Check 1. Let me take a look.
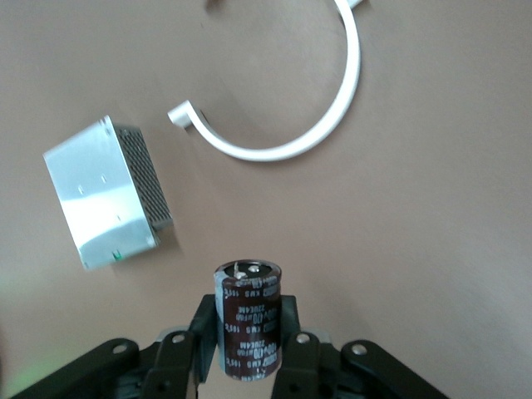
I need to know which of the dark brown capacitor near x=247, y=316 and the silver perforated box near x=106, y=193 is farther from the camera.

silver perforated box

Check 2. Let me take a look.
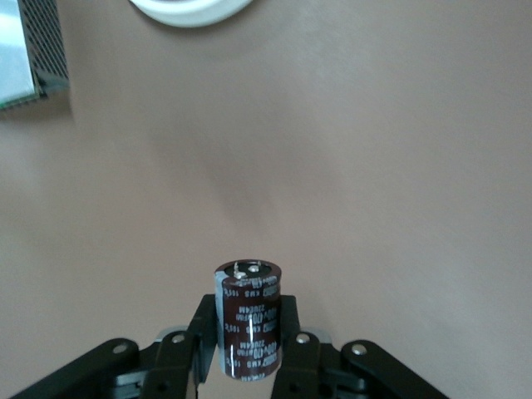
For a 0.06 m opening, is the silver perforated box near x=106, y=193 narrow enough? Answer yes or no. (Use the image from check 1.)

No.

